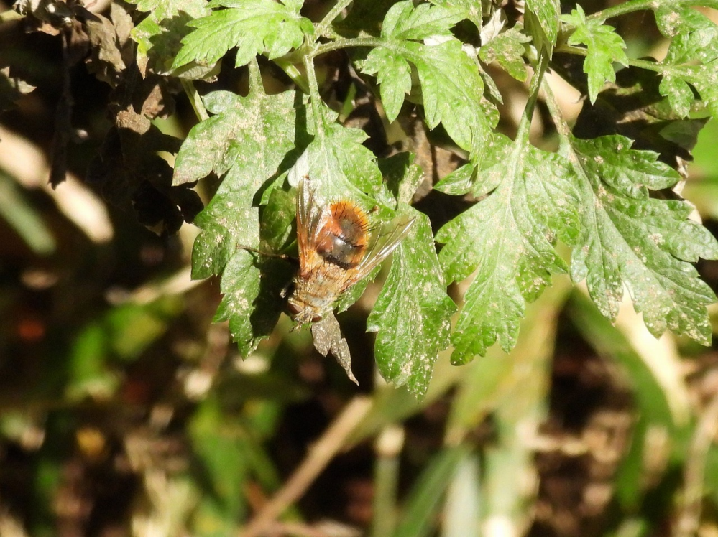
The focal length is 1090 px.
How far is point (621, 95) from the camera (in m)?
0.120
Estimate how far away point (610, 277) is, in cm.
11.4
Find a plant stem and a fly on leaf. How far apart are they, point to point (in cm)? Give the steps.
Plant stem: pixel (532, 97), depth ≈ 11.0 cm
Fly on leaf: pixel (334, 263), depth ≈ 12.4 cm
Difference in the image plane ≈ 2.6 cm
Depth difference = 12.4 − 11.0 = 1.4 cm
Total distance = √(difference in the image plane² + depth difference²) = √(2.6² + 1.4²) = 3.0 cm
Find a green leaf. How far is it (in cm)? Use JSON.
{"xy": [233, 205], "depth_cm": 10.8}
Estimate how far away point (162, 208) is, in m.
0.117
